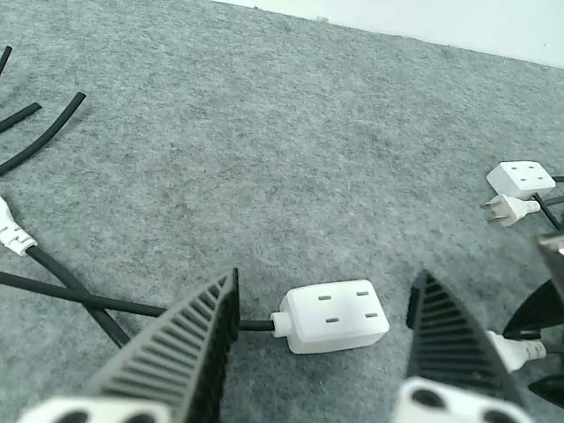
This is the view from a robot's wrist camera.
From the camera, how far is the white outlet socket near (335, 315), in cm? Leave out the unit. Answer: 19.1
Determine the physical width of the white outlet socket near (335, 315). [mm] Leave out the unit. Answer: 32
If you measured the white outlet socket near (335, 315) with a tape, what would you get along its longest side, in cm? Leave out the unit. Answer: 5.5
